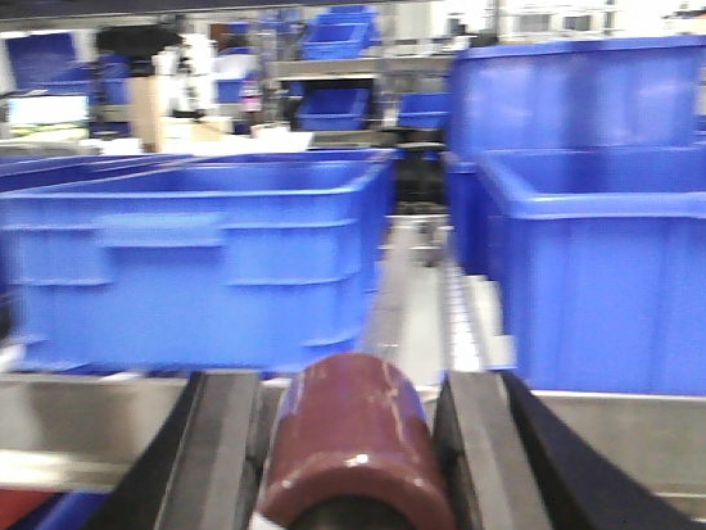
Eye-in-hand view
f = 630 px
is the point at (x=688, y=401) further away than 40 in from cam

No

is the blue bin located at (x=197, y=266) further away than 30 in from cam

No

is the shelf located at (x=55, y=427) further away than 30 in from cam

No

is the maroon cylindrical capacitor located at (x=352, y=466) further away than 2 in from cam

Yes

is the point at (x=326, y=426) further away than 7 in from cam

No

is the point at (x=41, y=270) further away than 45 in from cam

No

